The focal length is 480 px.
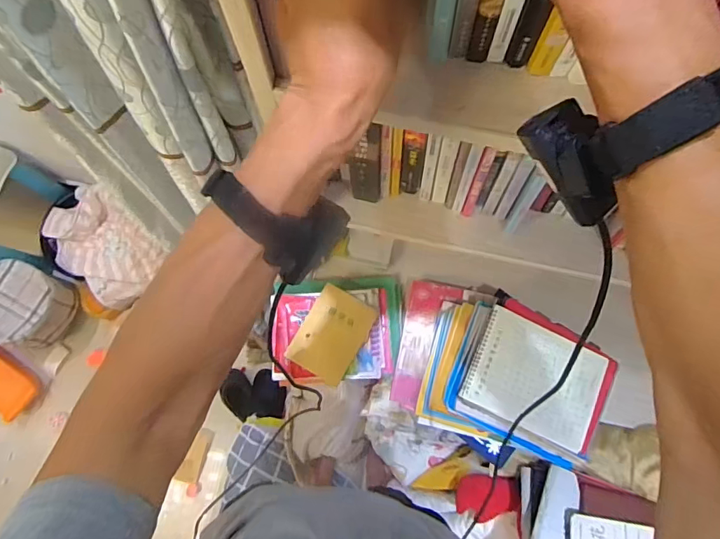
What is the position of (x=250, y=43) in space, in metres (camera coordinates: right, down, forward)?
(-0.082, -0.169, 0.357)

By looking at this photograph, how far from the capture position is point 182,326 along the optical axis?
0.995 ft

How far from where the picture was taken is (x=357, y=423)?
1.38 meters

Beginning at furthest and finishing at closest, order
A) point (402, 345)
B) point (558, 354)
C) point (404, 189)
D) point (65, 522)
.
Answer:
point (402, 345) > point (558, 354) > point (404, 189) > point (65, 522)

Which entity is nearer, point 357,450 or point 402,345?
point 402,345

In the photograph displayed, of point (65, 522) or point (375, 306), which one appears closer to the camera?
point (65, 522)

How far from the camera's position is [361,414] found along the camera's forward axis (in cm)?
130.7

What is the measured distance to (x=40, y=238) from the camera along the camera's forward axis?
1862 millimetres

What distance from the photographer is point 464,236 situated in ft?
2.48

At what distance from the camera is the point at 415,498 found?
4.197ft

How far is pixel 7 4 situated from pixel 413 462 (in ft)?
4.02

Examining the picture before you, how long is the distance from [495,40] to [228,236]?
27.2cm

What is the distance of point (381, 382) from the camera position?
1.34 meters

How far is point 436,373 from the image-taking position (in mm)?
970

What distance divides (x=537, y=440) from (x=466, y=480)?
0.34 m

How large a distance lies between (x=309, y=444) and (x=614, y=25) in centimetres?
130.6

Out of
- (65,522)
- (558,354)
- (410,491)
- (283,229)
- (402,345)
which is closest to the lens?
(65,522)

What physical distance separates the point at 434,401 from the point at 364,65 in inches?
30.26

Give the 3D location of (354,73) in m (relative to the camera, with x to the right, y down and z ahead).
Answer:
(-0.003, -0.124, 0.301)

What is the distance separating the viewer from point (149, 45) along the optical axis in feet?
1.27

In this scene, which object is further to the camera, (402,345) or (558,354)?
(402,345)

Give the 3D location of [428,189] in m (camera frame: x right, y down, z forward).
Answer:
(0.103, -0.121, 0.714)

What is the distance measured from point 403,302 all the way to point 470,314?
0.536ft
